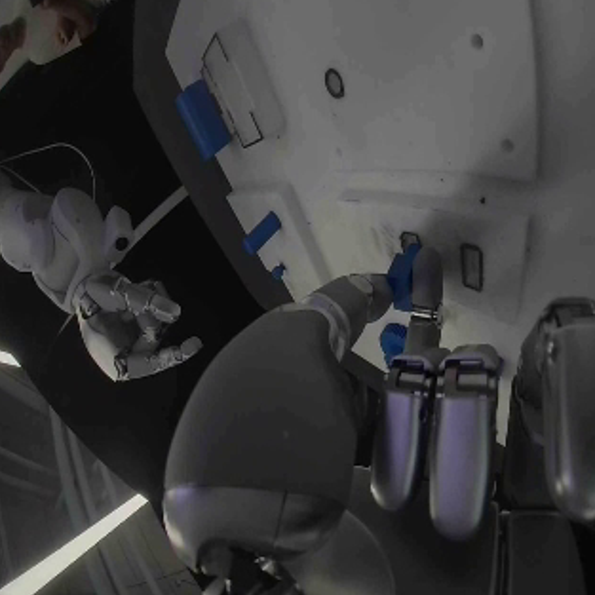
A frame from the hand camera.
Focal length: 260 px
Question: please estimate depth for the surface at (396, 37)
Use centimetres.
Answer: 7.5

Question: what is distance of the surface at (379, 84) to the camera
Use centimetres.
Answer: 9.4

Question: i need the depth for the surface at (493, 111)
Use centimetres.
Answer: 6.2

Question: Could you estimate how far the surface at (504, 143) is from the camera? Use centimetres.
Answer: 6.5

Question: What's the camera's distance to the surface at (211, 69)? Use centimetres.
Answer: 16.5

